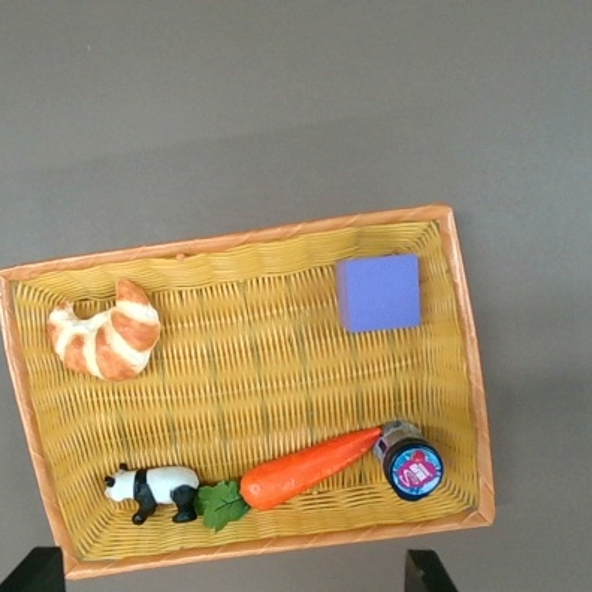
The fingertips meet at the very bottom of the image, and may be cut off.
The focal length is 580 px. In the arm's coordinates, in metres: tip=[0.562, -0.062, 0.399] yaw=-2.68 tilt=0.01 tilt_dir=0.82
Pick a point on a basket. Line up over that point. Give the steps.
Basket: at (254, 377)
Spot straight below the gripper: (265, 392)
Offset right in the image ≈ -0.011 m
Offset up in the image ≈ 0.014 m
Image right, in the arm's axes = (cos(yaw), sin(yaw)) = (cos(-2.68), sin(-2.68)) = (-0.895, -0.445)
Image up, in the arm's axes = (-sin(yaw), cos(yaw)) = (0.445, -0.895)
Move = offset right × image right + offset up × image up = -0.011 × (-0.895, -0.445) + 0.014 × (0.445, -0.895) = (0.016, -0.008) m
Target = tip + move = (0.562, -0.062) + (0.016, -0.008) = (0.578, -0.070) m
Distance to move = √(0.016² + (-0.008)²) = 0.018 m
Lined up before the move (within 0.02 m)? 0.018 < 0.02, so yes
